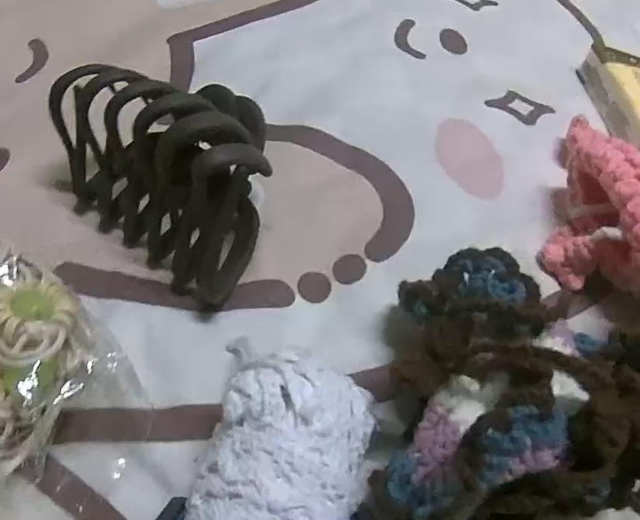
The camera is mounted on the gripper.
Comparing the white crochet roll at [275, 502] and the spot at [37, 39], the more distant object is the spot at [37, 39].
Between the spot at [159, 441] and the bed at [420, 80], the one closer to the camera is the spot at [159, 441].
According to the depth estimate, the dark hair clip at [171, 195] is 18 cm from the camera.
